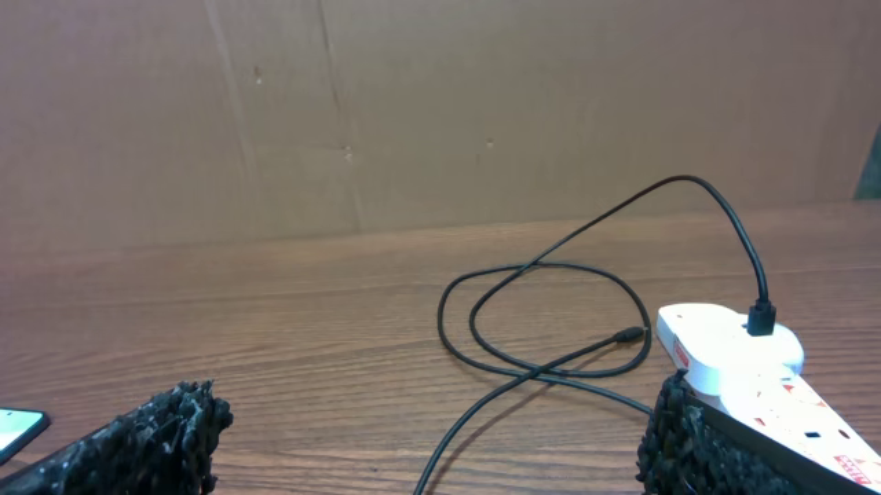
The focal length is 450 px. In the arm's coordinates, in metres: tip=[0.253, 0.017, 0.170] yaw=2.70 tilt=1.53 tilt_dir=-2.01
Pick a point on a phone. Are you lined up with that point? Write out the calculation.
Phone: pixel (22, 424)
Spot straight below the gripper: below the image
Gap right in the image ≈ -0.351 m
Gap up in the image ≈ 0.180 m
Image right, in the arm's axes = (cos(yaw), sin(yaw)) = (cos(2.70), sin(2.70)) = (-0.904, 0.427)
Image up, in the arm's axes = (-sin(yaw), cos(yaw)) = (-0.427, -0.904)
Move = gap right * image right + gap up * image up = -0.351 * (-0.904, 0.427) + 0.180 * (-0.427, -0.904) = (0.240, -0.313) m
Target = tip + move = (0.253, 0.017) + (0.240, -0.313) = (0.493, -0.296) m
Distance to move = sqrt(0.240^2 + (-0.313)^2) = 0.394 m
Lined up (within 0.02 m)? 0.394 >= 0.02, so no
